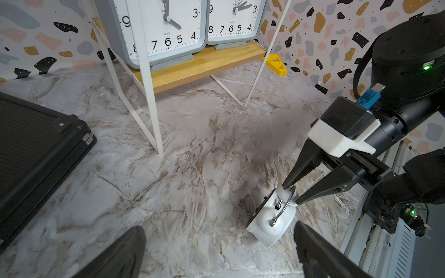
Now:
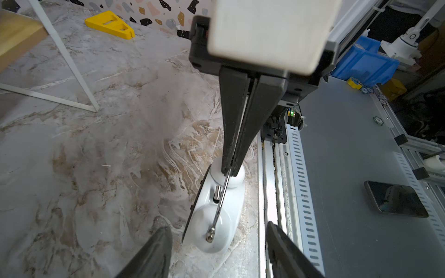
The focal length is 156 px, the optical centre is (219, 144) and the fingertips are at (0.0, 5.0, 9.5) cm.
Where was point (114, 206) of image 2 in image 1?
[228, 167]
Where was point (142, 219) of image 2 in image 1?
[239, 189]
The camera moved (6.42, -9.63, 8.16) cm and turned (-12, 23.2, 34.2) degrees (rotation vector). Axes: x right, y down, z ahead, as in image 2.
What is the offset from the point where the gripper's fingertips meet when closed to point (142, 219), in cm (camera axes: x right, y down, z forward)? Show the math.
Match in image 1: (239, 189)
Lens distortion: small
Without the rotation = (239, 189) rotated by (12, -23.2, -34.2) degrees = (191, 157)
Disparity in y = 157 - 219 = -62 px
Pixels from centre = 157 - 144 = 13 px
Depth = (focal length * move down - pixels from centre * move ahead) / disparity = (156 * (-9.63) - 13 * 8.16) / (-62) = (-1502.28 - 106.08) / (-62) = -1608.36 / (-62) = 25.9 cm
Right of the camera ≈ -12.9 cm
Down from the camera ≈ 11.7 cm
Offset = (right, down, depth) - fingertips = (-12.9, 11.7, 25.9) - (0.0, 5.0, 9.5) = (-12.9, 6.7, 16.4) cm
Is that point where the fingertips would close? no
